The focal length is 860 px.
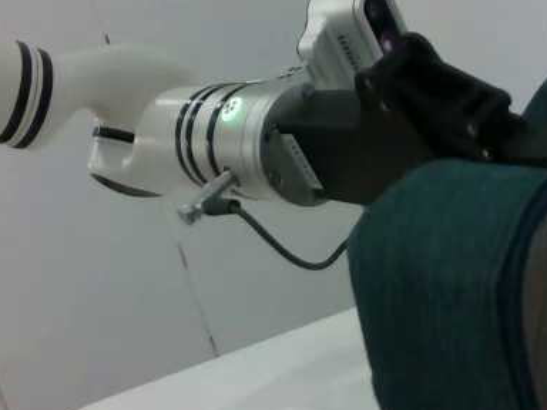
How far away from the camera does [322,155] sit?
1.379 ft

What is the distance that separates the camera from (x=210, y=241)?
1444 millimetres

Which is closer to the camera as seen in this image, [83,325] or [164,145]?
[164,145]

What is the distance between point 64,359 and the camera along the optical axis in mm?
1445

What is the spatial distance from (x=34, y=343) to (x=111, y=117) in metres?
0.958

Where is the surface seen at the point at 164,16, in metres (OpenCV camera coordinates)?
(-0.170, -0.295, 1.383)

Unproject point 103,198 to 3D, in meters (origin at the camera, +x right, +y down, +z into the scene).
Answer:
(-0.276, -0.010, 1.417)

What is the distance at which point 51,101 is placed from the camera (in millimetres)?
529

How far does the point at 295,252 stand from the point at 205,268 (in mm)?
154

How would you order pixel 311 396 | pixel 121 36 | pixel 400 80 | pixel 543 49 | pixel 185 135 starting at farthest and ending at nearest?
1. pixel 121 36
2. pixel 543 49
3. pixel 311 396
4. pixel 185 135
5. pixel 400 80

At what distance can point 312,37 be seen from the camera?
492 millimetres

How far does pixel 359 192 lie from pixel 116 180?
23.0 centimetres

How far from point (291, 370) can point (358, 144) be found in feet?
1.141

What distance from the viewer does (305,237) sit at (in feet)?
4.772

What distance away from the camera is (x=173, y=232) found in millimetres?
1433

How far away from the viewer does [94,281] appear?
4.702 feet

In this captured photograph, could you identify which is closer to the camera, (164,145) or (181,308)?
(164,145)

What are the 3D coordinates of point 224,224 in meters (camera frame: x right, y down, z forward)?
(-0.082, 0.032, 1.442)

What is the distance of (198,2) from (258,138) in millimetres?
996

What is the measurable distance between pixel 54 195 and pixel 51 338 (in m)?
0.238

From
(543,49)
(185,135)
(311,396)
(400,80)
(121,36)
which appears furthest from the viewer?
(121,36)

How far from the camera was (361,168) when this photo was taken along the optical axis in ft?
1.303
